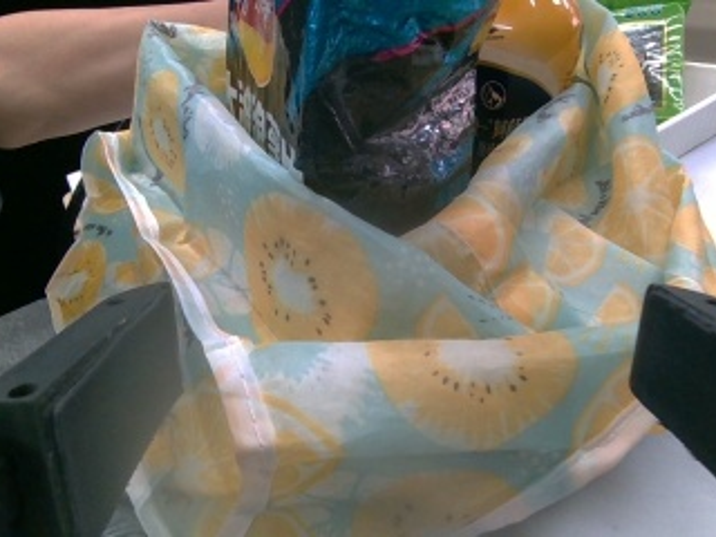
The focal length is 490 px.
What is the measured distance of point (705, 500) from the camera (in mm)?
163

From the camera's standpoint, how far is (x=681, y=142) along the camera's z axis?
326 millimetres

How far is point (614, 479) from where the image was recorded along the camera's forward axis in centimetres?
17.3

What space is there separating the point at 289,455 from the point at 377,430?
2.0cm

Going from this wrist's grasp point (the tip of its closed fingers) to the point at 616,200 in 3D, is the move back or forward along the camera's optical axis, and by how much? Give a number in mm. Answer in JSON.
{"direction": "forward", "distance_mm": 67}

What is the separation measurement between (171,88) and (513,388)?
142 mm

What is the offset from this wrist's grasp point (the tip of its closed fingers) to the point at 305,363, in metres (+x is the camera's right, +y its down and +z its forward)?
(-0.021, 0.016, 0.000)

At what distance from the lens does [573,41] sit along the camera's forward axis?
0.207 metres

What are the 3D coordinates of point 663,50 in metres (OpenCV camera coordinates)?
(0.227, -0.162, 0.357)

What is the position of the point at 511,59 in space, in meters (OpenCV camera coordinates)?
(0.065, -0.088, 0.204)

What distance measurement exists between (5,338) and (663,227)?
1.818m

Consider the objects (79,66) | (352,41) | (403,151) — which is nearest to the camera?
(352,41)

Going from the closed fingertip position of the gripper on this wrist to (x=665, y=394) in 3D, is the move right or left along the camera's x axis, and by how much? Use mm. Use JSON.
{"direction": "right", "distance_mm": 44}

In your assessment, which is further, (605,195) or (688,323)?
(605,195)

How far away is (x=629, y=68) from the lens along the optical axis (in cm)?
19.4

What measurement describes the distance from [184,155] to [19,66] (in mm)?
253

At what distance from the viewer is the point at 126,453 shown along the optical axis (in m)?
0.072

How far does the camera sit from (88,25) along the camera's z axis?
0.327m

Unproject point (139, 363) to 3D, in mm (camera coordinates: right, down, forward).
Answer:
(-34, 15, 76)

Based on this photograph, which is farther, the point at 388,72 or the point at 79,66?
the point at 79,66

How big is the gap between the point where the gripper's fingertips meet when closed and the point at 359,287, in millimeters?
14

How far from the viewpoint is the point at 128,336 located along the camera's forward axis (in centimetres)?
7.2

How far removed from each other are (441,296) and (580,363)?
3.5cm

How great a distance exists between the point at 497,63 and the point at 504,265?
10.6 cm

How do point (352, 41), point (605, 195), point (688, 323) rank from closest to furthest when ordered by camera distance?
point (688, 323) → point (352, 41) → point (605, 195)

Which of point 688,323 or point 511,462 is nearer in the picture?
point 688,323

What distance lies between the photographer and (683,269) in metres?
0.140
